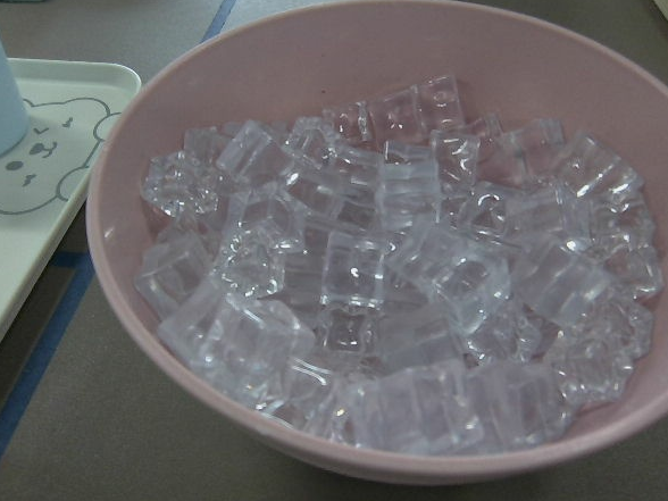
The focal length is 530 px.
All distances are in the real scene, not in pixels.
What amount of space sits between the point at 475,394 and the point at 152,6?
41.8cm

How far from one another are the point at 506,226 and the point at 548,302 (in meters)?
0.039

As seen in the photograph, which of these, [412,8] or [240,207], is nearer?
[240,207]

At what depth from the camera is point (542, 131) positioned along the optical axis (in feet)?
0.730

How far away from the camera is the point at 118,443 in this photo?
20.8cm

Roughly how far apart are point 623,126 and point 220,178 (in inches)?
6.18

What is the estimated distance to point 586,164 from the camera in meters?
0.206

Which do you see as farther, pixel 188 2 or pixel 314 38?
pixel 188 2

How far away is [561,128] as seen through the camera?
0.224 metres

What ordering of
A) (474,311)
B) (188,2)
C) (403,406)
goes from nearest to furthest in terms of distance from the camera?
1. (403,406)
2. (474,311)
3. (188,2)

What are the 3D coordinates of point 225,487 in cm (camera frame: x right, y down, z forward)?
(-4.0, 8.8, 19.7)

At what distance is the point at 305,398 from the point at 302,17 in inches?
6.50

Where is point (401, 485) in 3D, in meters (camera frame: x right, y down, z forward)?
(0.025, 0.088, 0.196)

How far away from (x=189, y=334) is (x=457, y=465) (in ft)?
0.254

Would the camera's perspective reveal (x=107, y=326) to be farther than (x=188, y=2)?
No

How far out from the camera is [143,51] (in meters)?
0.386

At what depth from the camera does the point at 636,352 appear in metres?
0.165

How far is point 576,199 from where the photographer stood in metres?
0.200

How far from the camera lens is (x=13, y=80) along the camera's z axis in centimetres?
30.5

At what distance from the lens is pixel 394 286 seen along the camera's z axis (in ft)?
0.642

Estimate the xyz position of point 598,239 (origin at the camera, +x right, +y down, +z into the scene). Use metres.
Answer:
(0.095, -0.004, 0.188)

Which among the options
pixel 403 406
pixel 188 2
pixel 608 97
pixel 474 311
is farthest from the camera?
pixel 188 2
